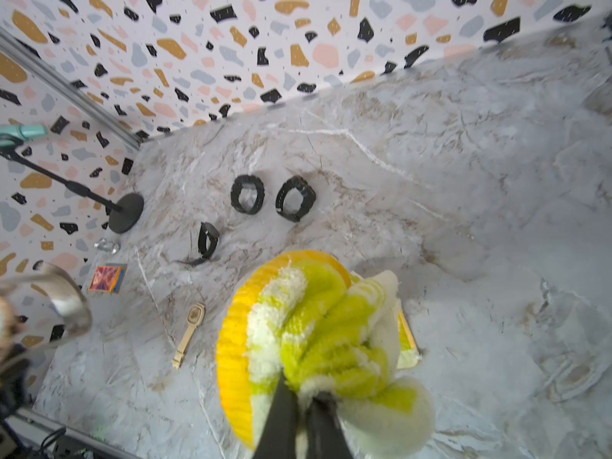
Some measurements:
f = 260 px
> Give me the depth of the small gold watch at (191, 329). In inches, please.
The camera is 19.2 in from the small gold watch at (191, 329).
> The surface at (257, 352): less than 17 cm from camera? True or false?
true
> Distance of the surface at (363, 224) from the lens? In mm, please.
Roughly 447 mm from the viewpoint.
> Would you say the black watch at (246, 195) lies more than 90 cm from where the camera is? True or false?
false
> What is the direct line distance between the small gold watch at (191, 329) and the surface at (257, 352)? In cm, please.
Straight line: 46.7 cm.
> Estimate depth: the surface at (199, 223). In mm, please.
It's 598 mm away.
